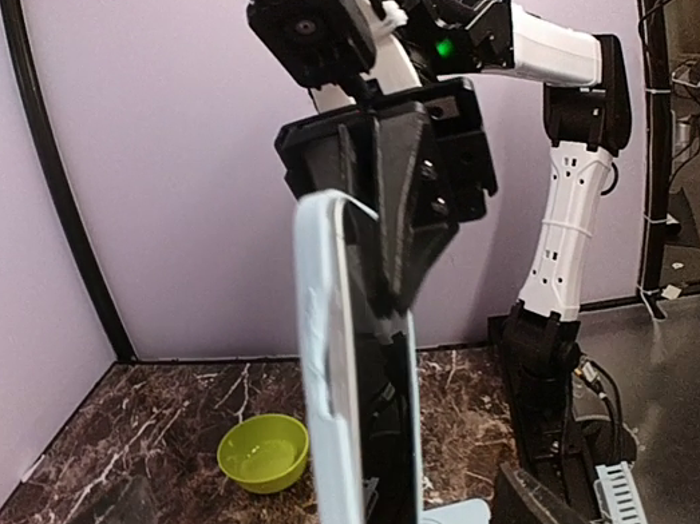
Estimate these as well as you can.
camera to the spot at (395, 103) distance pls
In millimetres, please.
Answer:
around 200mm
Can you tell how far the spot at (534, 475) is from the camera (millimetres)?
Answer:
around 459mm
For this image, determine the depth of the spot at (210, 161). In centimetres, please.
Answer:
around 69.3cm
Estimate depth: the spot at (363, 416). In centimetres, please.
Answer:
around 12.6cm
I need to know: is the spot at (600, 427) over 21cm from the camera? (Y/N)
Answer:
Y
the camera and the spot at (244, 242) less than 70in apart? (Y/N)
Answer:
Y
